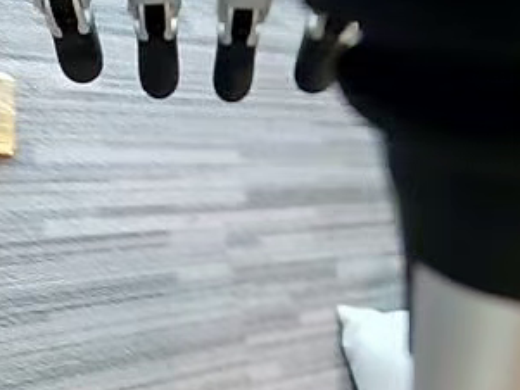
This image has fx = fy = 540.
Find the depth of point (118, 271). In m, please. 0.646 metres
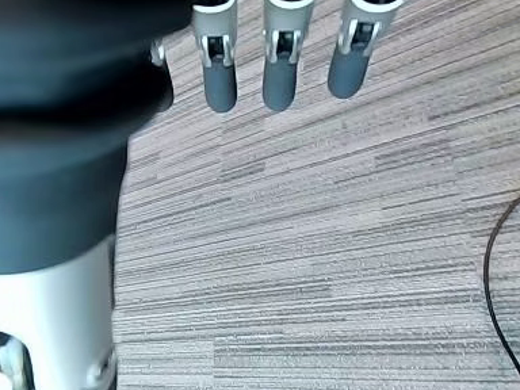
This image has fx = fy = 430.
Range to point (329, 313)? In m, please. 0.697 metres
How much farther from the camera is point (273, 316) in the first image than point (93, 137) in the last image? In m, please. 0.690 metres
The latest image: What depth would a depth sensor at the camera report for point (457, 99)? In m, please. 0.705 metres
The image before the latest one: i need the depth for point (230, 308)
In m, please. 0.711 metres
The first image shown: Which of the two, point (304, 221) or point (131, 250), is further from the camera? point (304, 221)
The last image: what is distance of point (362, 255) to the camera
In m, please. 0.699 metres
